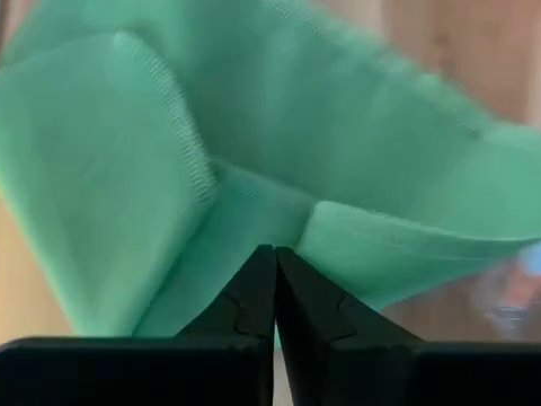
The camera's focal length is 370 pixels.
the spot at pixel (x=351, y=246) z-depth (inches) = 3.7
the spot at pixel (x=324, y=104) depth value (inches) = 4.4
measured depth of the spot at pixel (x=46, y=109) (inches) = 4.5
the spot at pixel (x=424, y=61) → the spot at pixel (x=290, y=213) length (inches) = 2.4
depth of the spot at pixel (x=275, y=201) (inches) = 4.2
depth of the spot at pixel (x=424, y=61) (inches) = 4.4
